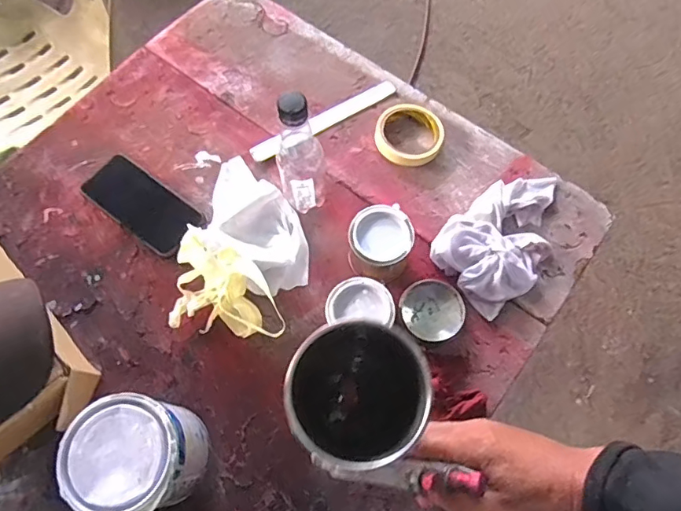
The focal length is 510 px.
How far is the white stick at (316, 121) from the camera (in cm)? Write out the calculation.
Opposite edges: (251, 157), (394, 86)
Physical span: about 22.9 cm
Apparent span = sqrt((394 - 251)^2 + (157 - 86)^2) = 160 px
Distance = focal length * physical span / apparent span = 510 * 22.9 / 160 = 73.0 cm
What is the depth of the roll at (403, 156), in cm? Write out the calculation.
Opposite edges: (373, 134), (445, 134)
Physical span: about 9.9 cm
Apparent span = 445 - 373 = 72 px
Distance = focal length * physical span / apparent span = 510 * 9.9 / 72 = 70.1 cm
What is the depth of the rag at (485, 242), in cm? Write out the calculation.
Opposite edges: (442, 270), (557, 177)
Physical span: about 19.0 cm
Apparent span = sqrt((557 - 442)^2 + (270 - 177)^2) = 148 px
Distance = focal length * physical span / apparent span = 510 * 19.0 / 148 = 65.5 cm
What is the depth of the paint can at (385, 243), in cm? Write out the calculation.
Opposite edges: (385, 204), (385, 283)
Physical span: about 9.5 cm
Apparent span = 283 - 204 = 79 px
Distance = focal length * physical span / apparent span = 510 * 9.5 / 79 = 61.3 cm
